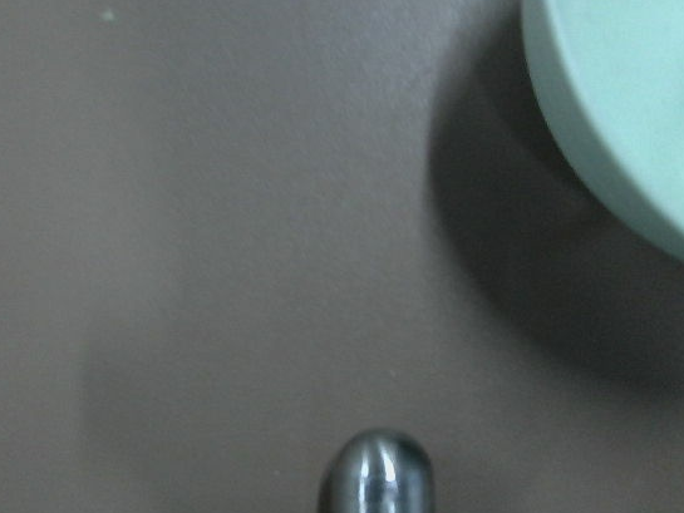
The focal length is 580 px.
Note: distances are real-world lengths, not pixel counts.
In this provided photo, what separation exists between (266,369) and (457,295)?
5.6 cm

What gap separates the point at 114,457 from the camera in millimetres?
154

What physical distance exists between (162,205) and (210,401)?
0.055 m

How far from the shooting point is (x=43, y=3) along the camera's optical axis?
6.32 inches

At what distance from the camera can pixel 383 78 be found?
0.532 feet

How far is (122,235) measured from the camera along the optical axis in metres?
0.158

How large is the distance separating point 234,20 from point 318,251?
6.9 centimetres

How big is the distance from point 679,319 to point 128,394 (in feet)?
0.497

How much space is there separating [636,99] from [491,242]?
0.055m

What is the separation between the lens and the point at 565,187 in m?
0.162

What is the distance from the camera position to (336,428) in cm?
15.6

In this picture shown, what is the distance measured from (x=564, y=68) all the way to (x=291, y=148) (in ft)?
0.256

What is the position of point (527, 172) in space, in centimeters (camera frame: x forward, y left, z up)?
(16.2, -5.1, 2.3)

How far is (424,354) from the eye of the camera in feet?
0.519

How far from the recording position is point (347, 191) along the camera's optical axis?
6.31 inches

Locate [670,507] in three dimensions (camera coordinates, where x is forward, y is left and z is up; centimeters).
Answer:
(15.8, -8.9, -6.8)

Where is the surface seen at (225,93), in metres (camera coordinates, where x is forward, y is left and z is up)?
(0.161, 0.032, 0.045)

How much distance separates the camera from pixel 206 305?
0.516 feet
